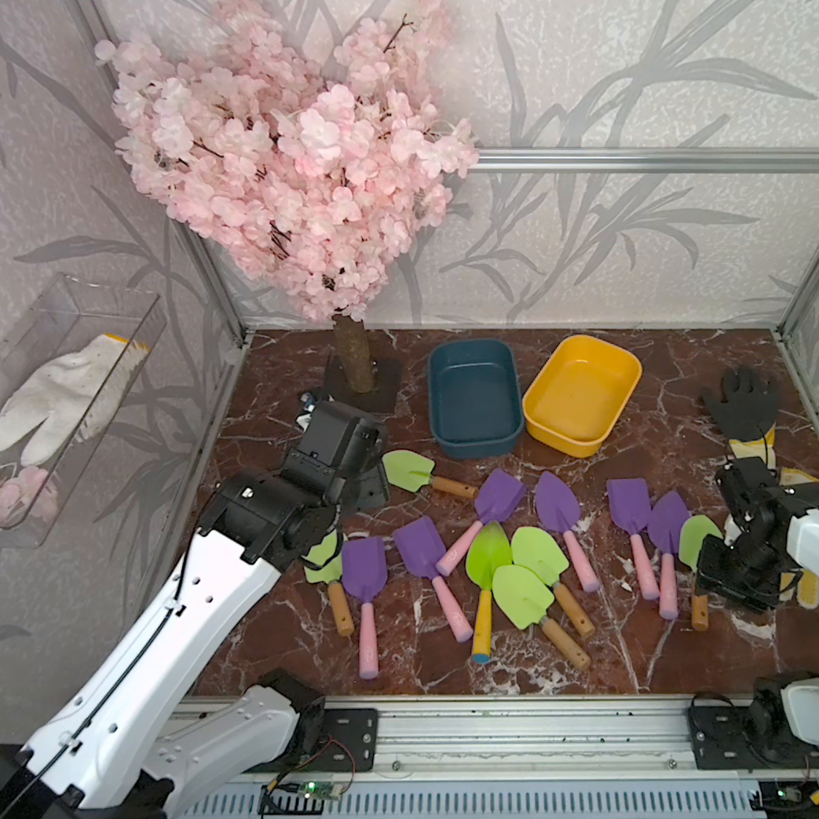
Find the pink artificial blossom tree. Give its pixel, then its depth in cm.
(319, 176), 70.7 cm
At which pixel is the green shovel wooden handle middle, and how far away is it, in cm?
(532, 547), 91.2 cm
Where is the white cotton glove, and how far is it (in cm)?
(69, 394), 70.0 cm
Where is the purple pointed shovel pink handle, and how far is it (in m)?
(558, 506), 0.963 m
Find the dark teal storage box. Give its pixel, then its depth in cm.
(477, 398), 109.8 cm
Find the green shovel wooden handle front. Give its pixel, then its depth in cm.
(527, 602), 86.7 cm
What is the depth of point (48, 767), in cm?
37.4
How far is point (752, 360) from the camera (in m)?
1.183
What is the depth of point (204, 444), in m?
1.105
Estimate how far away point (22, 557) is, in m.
0.709
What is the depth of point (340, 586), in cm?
87.0
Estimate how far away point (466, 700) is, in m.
0.796
